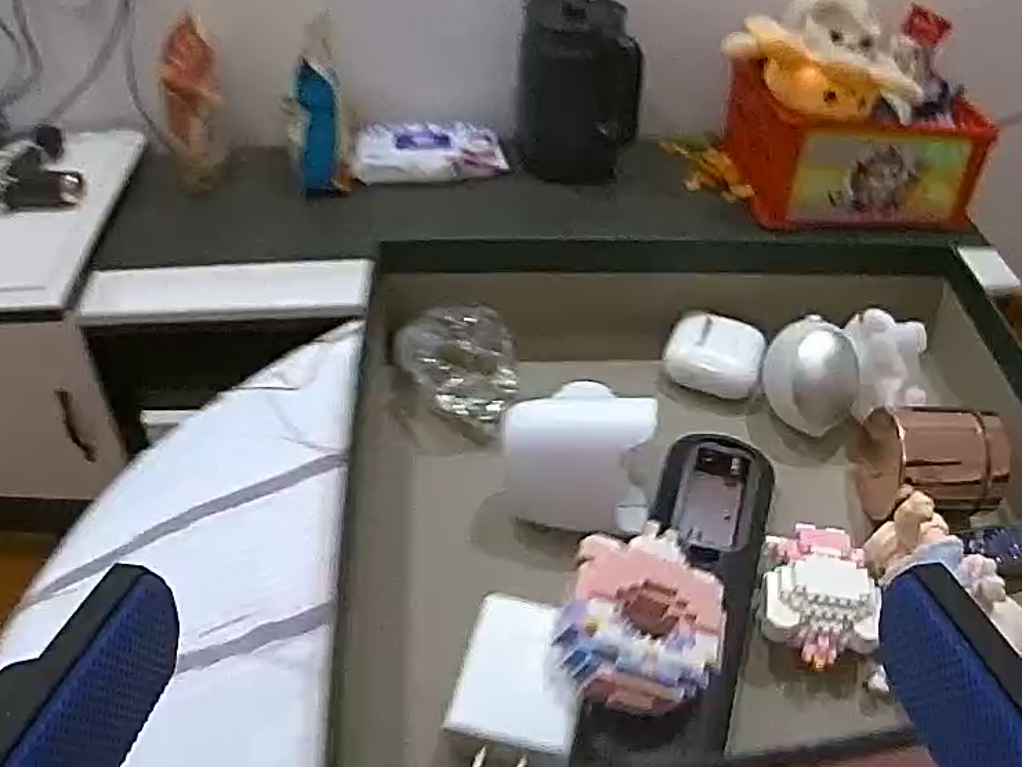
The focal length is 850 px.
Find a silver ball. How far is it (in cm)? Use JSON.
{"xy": [803, 372], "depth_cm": 33.6}
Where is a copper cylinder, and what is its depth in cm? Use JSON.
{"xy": [934, 451], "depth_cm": 29.4}
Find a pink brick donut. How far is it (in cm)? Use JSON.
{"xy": [648, 635], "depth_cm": 24.2}
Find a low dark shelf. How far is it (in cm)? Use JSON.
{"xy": [542, 213], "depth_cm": 104.7}
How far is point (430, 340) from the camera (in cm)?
35.1
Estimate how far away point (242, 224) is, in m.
1.006
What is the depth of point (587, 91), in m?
1.002
